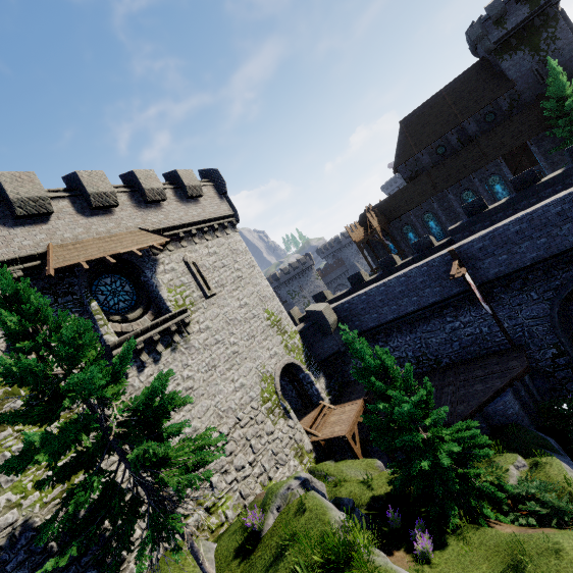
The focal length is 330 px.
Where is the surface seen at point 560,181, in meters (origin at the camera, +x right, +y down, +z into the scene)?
(15.88, -6.10, 19.13)

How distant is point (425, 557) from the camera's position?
10.4 meters

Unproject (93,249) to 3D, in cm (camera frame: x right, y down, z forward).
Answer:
(-814, -157, 1347)

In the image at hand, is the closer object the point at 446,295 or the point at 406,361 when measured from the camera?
the point at 446,295

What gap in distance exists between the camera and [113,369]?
8953 mm

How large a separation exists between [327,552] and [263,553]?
2.98 meters

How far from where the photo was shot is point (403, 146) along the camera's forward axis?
147 ft

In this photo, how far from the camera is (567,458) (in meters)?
13.8

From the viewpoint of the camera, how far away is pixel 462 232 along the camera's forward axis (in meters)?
22.3

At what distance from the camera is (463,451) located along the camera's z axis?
12528 mm

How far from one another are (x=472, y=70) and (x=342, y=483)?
48259 millimetres

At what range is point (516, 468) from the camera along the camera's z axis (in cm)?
1337

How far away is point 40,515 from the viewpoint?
9.83 m

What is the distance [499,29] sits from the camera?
35555 mm

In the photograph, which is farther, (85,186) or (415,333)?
(415,333)

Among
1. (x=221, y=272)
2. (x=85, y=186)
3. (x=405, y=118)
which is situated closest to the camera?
(x=85, y=186)

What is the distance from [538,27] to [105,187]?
46652 mm

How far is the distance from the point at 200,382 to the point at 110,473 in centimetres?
666

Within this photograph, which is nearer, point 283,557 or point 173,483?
point 173,483

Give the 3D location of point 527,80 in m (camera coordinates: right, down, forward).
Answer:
(26.91, -23.13, 36.28)

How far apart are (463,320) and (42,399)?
2163 centimetres

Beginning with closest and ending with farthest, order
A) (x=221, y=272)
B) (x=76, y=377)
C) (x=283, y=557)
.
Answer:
(x=76, y=377) < (x=283, y=557) < (x=221, y=272)

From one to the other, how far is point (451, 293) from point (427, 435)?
1029cm
